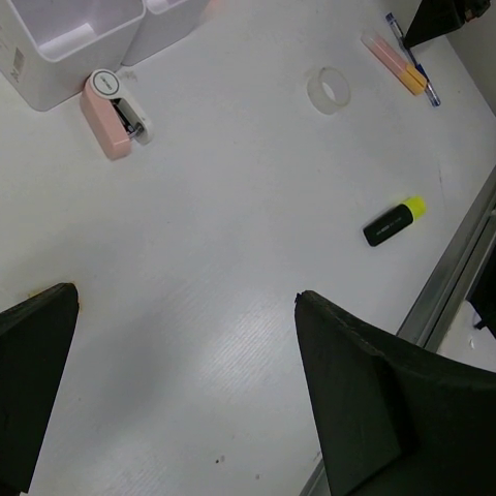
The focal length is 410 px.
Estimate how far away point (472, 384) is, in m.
0.061
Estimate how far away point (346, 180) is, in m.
0.467
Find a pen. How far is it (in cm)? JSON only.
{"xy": [392, 21], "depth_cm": 57.9}
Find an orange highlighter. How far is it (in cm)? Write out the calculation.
Pixel: (399, 66)
Edges: (365, 31), (423, 90)
Size in pixels = √((423 - 365)² + (90 - 31)²) = 83 px
True size ≈ 11.5 cm
Distance = focal length × true size / size in pixels = 410 × 11.5 / 83 = 56.8 cm
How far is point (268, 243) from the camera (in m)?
0.396
